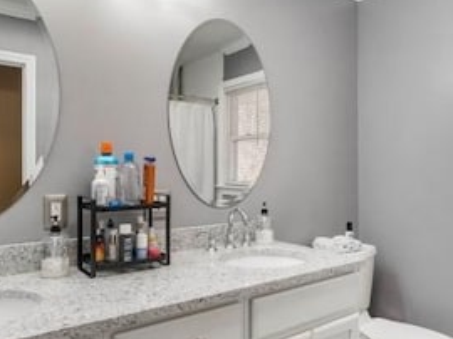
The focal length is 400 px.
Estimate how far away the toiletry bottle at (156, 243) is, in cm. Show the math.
Endpoints: (155, 225), (153, 260)
True size ≈ 13.7 cm
Apparent size = √((155 − 153)² + (260 − 225)²) = 35 px
Distance = focal length × true size ÷ apparent size = 400 × 13.7 ÷ 35 = 156.6 cm
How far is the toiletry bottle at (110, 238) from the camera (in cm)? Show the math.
Endpoints: (111, 219), (112, 263)
True size ≈ 16.1 cm
Apparent size = √((112 − 111)² + (263 − 219)²) = 44 px
Distance = focal length × true size ÷ apparent size = 400 × 16.1 ÷ 44 = 146.4 cm
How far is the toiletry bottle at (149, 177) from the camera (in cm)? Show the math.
Endpoints: (149, 156), (149, 203)
True size ≈ 19.3 cm
Apparent size = 203 − 156 = 47 px
Distance = focal length × true size ÷ apparent size = 400 × 19.3 ÷ 47 = 164.3 cm
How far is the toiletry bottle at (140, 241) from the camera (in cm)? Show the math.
Endpoints: (142, 216), (140, 261)
True size ≈ 16.9 cm
Apparent size = √((142 − 140)² + (261 − 216)²) = 45 px
Distance = focal length × true size ÷ apparent size = 400 × 16.9 ÷ 45 = 150.2 cm
